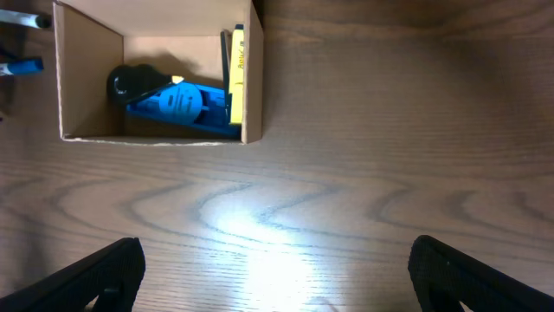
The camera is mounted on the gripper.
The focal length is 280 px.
How far apart sideways are the gripper tips and the box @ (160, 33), and in what direction? (in m) Format: JSON Count right as positive. -> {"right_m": -0.145}
What's the depth of the box in this frame? (in m) Format: JSON -> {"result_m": 0.349}
Homework: in the wrist camera image, how far above or below the gripper axis is the box? (in m) Format: JSON Use signs: + is up. -> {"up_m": 0.064}
